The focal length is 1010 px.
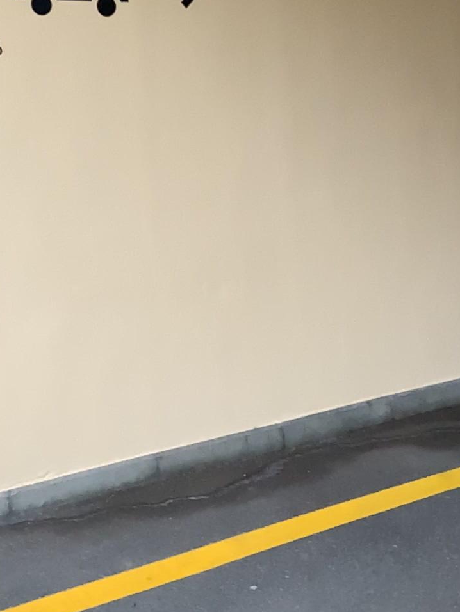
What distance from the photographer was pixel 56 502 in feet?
13.0

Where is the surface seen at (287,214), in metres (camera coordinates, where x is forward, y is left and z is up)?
(4.49, -0.25, 0.40)

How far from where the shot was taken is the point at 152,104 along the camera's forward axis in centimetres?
406

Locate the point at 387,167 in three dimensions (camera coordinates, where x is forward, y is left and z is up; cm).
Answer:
(476, -75, 66)

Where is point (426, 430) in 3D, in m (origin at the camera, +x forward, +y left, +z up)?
(4.68, -0.88, -0.55)

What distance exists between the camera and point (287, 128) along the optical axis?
4426 mm

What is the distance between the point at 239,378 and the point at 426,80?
170 cm

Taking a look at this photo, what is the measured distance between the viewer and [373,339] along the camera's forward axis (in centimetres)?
484

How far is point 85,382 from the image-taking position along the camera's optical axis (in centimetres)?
407

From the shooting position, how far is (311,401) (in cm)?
469

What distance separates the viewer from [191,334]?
4307 millimetres

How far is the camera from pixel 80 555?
3514 mm

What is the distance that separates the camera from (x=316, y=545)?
3.53m
